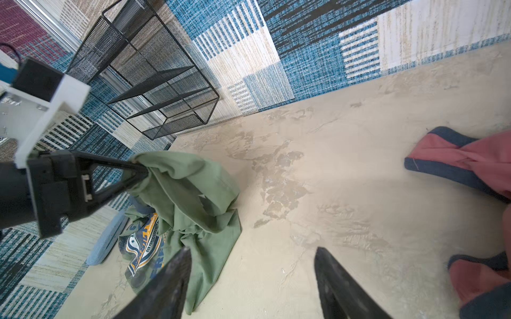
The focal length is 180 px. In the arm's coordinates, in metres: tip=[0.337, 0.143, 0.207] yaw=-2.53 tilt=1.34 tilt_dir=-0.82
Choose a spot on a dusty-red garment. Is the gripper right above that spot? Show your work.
Dusty-red garment: at (456, 163)
Going straight down, the gripper lands at: (335, 317)
Offset right in the image: about 0.185 m
Offset up in the image: about 0.112 m
Image right, in the arm's axes = (cos(yaw), sin(yaw)) = (cos(-2.53), sin(-2.53)) = (-0.819, -0.574)
Image up, in the arm's axes = (-sin(yaw), cos(yaw)) = (0.574, -0.819)
Move = offset right * image right + offset up * image up = 0.185 * (-0.819, -0.574) + 0.112 * (0.574, -0.819) = (-0.087, -0.198) m
New position = tip + move = (0.337, 0.143) + (-0.087, -0.198) = (0.250, -0.055) m
Length of the move = sqrt((-0.087)^2 + (-0.198)^2) = 0.216 m
Lined up (within 0.02 m)? 0.216 >= 0.02, so no
